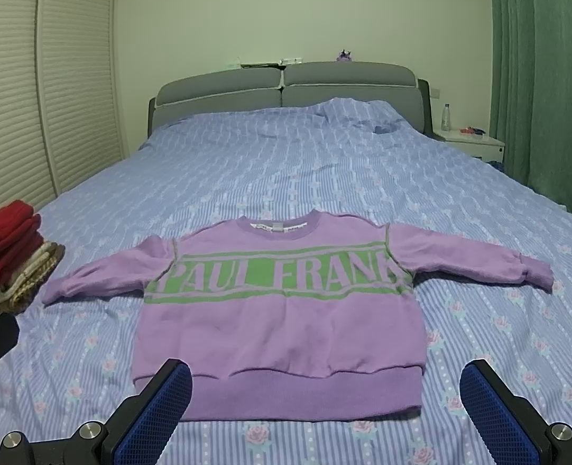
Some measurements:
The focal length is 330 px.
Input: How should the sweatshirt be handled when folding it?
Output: Fold the sleeves in first, smoothing out wrinkles.
Input: At what distance from the camera does the surface at column 423, row 391 appear in inches? Number only.
Output: 11.0
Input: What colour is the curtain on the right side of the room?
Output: The curtain is green.
Input: distance camera the surface at column 145, row 109
I need it in inches. Number only.
Output: 89.9
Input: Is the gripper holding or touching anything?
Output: No, the gripper does not appear to be holding anything.
